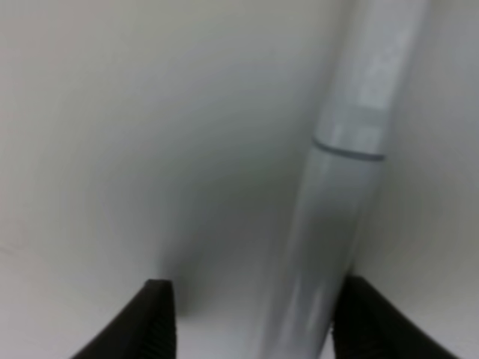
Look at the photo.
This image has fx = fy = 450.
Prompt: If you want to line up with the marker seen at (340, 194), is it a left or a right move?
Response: Right

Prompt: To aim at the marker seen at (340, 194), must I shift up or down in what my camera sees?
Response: Up

